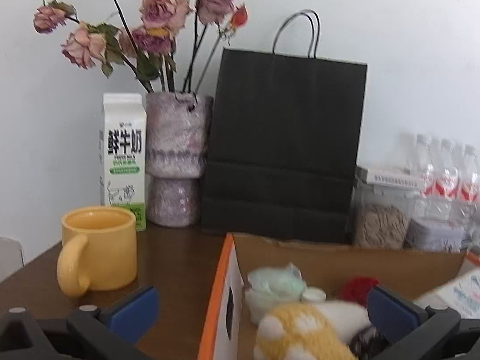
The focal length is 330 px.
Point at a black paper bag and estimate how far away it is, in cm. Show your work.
Pixel: (286, 117)
Endpoints: (212, 116), (359, 133)
Apparent size = √((359 − 212)² + (133 − 116)²) = 148 px
Actual size ≈ 24.9 cm
Depth = focal length × actual size / apparent size = 330 × 24.9 / 148 = 55.5 cm
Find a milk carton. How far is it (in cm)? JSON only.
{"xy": [123, 133], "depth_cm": 48.7}
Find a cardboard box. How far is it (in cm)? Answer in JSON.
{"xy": [413, 273], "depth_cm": 39.5}
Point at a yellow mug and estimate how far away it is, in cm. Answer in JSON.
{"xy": [98, 254], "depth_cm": 32.9}
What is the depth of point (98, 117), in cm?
64.4
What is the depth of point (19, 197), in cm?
69.7
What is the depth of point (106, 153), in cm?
48.0
